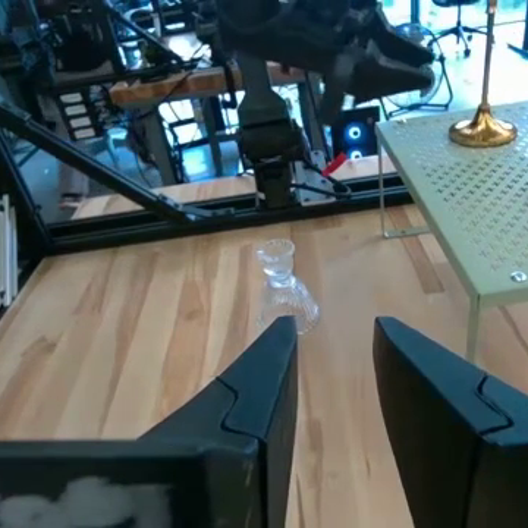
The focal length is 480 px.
- As pictured, are the gripper fingers to the left or the right of the tall gold candlestick at (483, 131)?
[A] right
[B] left
- B
- Picture the gripper moving 30 centimetres forward the way it points: would its fingertips end up past the tall gold candlestick at (483, 131)?
[A] Yes
[B] No
- B
